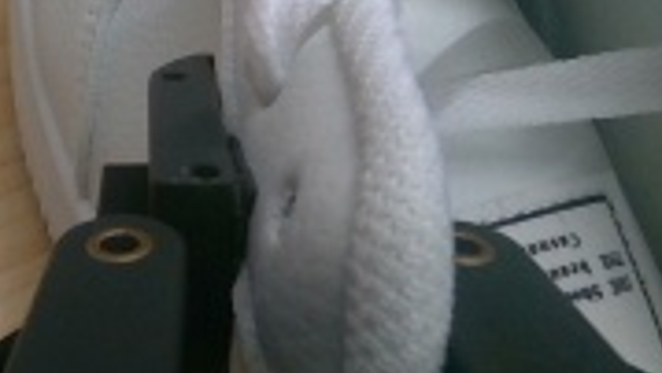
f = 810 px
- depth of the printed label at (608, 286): 0.13 metres.
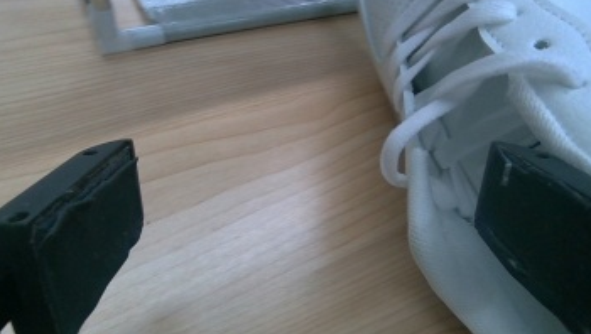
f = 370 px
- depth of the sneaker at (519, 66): 0.10 metres.
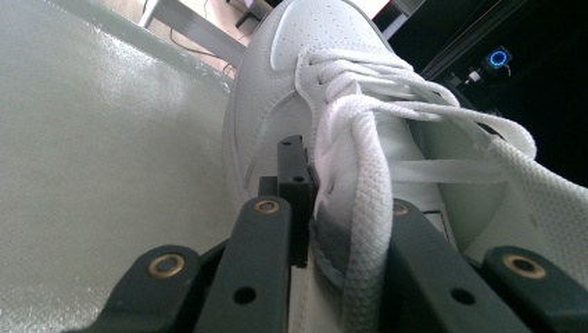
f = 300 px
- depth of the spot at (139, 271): 0.06 metres.
